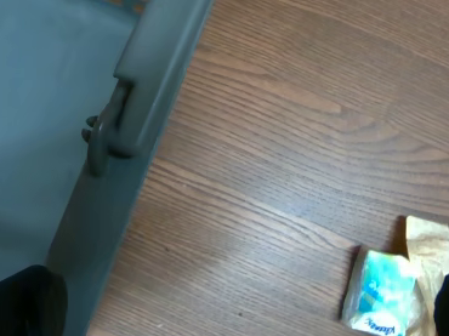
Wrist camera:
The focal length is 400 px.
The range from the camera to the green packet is 34.9cm.
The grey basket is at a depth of 37.7cm.
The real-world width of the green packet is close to 5.6cm.
